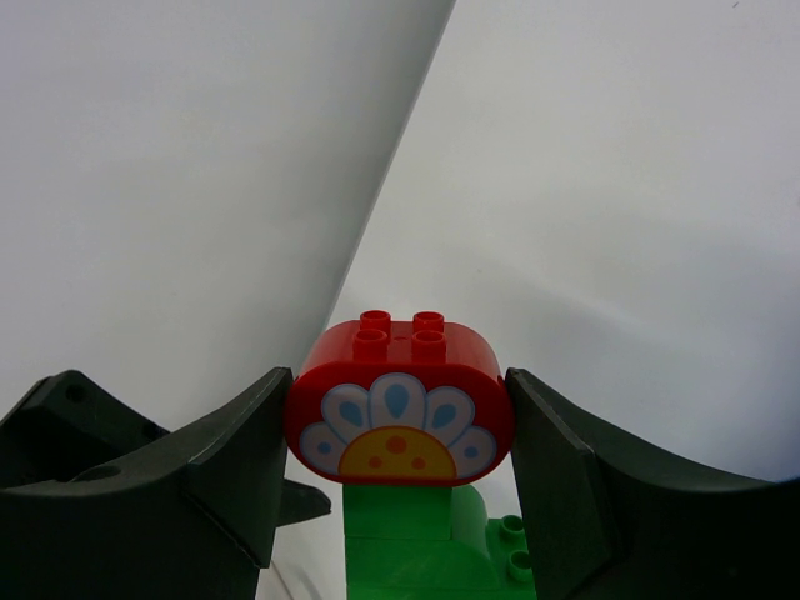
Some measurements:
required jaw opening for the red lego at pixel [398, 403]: 5.7 cm
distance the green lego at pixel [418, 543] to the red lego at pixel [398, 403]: 4.9 cm
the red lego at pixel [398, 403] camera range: 12.6 cm
